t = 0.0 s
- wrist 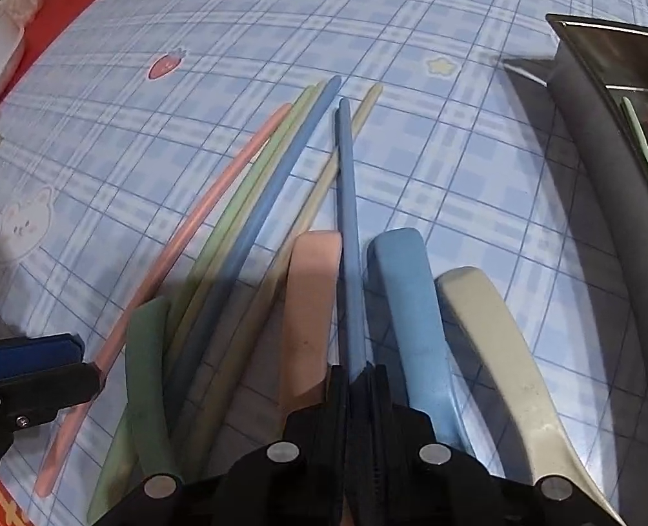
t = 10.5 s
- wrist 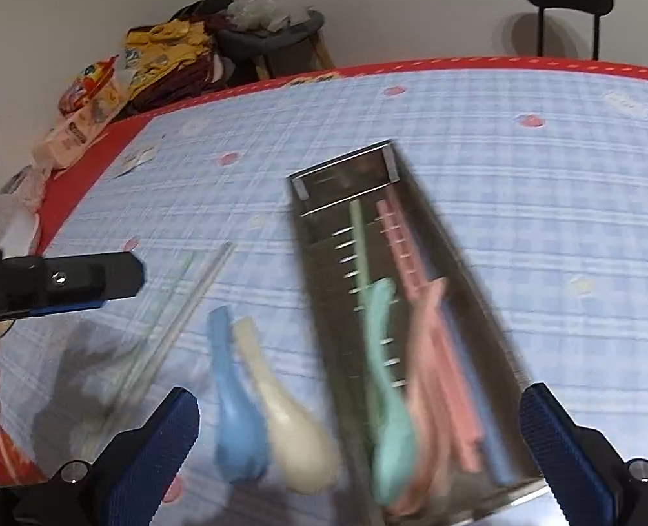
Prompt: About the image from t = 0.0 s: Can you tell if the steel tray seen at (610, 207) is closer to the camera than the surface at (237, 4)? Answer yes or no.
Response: yes

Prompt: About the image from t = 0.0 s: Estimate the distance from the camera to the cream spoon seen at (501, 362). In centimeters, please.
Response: That's 10.6 cm.

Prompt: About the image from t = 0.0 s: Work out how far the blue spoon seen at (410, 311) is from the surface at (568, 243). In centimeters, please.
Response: Looks like 7.3 cm.

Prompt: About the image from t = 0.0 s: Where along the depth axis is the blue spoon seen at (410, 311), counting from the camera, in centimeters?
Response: 11.9 cm from the camera.

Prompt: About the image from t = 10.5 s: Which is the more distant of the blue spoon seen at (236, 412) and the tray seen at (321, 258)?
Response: The tray.

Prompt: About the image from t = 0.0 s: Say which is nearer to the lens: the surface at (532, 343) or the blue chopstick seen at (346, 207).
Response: The surface at (532, 343) is in front.

